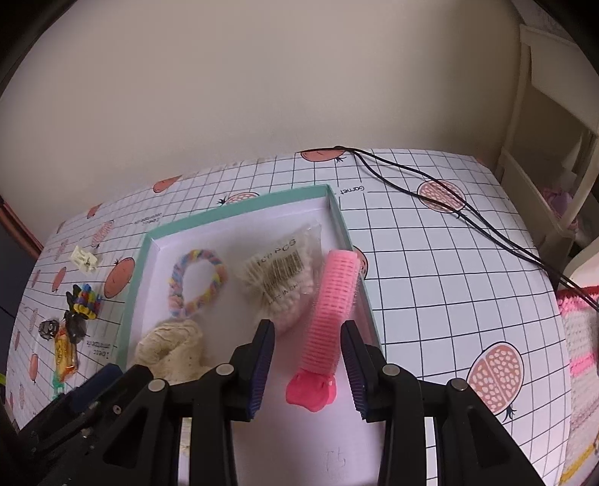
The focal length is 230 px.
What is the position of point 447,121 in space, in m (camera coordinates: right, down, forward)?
(0.258, -0.223, 0.311)

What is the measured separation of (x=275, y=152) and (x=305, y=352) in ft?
1.202

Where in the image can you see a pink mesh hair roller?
(331, 304)

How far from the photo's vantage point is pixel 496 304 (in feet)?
0.501

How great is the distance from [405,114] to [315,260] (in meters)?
0.324

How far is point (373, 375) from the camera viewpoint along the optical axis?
0.067 m

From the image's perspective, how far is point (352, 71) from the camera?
284mm

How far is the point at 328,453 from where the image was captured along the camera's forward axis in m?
0.111

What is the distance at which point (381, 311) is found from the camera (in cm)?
17.5

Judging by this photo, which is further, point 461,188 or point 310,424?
point 461,188

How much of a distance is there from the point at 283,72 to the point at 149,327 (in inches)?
15.46

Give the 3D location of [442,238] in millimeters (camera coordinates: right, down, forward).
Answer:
(146, -8, 208)

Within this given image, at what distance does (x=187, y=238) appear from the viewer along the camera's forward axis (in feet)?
0.852

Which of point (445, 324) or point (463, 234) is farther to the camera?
point (463, 234)

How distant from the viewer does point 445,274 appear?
184mm

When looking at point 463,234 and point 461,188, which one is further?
point 461,188

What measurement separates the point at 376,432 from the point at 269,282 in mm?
136

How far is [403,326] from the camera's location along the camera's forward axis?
163 millimetres
